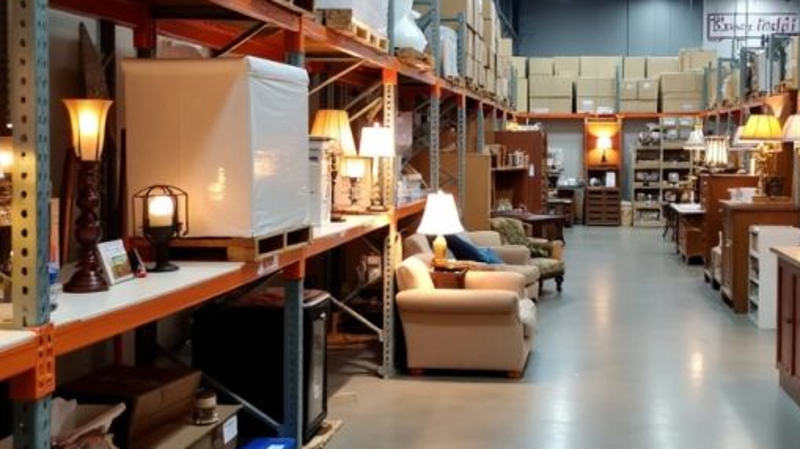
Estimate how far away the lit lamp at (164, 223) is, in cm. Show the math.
Edge pixels: (159, 183), (173, 270)
Actual size ≈ 32.6 cm
Size in the image = √((173 − 159)² + (270 − 183)²) = 88 px
Focal length ≈ 980 px
Distance = focal length × actual size ÷ size in the image = 980 × 32.6 ÷ 88 = 363.0 cm
